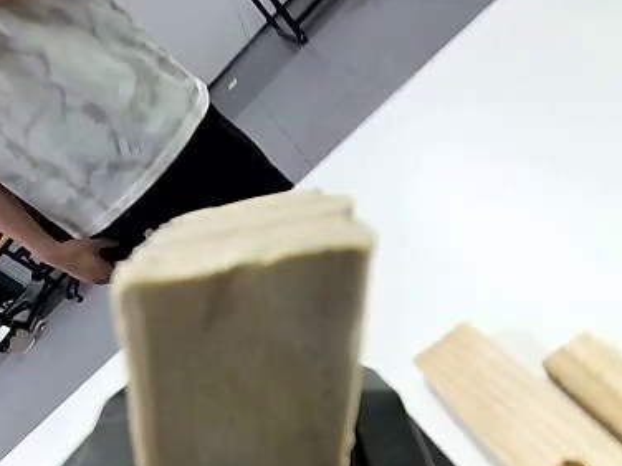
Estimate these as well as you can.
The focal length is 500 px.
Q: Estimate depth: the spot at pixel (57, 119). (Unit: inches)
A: 28.9 inches.
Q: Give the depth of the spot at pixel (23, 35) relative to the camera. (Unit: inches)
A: 27.1 inches.
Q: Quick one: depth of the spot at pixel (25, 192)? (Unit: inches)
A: 30.8 inches.
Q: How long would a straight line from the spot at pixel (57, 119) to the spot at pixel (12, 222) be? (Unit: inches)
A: 8.2 inches.
